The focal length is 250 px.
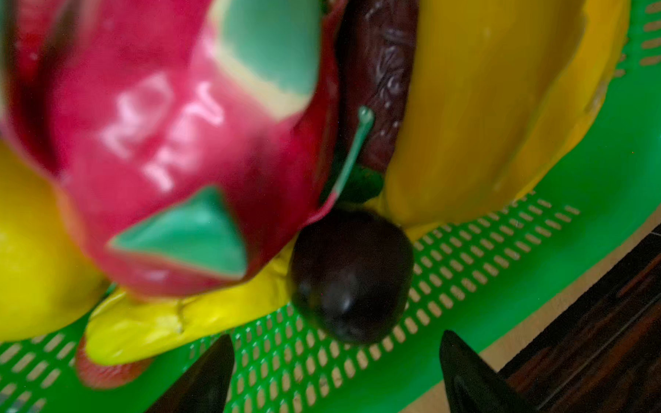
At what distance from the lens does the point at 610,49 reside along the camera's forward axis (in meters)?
0.072

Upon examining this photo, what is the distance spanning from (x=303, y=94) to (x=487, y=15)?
0.044 m

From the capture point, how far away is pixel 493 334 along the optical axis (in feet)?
0.382

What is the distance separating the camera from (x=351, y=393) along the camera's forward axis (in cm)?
11.6

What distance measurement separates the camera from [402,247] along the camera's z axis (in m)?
0.109

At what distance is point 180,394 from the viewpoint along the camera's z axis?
0.065 m

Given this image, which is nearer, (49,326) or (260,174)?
(260,174)

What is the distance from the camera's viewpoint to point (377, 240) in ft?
0.342

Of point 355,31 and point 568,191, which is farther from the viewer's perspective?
point 568,191

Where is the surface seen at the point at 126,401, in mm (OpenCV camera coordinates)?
(-117, 104, 144)

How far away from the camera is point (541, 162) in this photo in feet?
0.295

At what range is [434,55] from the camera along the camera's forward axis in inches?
2.46

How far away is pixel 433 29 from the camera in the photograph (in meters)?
0.061

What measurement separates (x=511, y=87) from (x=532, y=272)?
107mm

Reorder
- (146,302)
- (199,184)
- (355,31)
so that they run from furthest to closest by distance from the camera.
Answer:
1. (146,302)
2. (355,31)
3. (199,184)

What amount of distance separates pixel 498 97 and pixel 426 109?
1.7cm

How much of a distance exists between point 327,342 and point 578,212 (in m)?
0.154

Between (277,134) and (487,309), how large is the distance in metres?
0.125

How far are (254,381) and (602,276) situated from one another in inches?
19.73

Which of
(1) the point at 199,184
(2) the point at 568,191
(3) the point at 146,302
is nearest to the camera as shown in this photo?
(1) the point at 199,184

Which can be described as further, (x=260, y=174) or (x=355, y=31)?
(x=355, y=31)

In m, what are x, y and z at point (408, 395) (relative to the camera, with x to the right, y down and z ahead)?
(0.036, 0.081, 0.113)

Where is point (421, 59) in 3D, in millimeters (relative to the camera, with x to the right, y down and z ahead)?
(25, -37, 66)
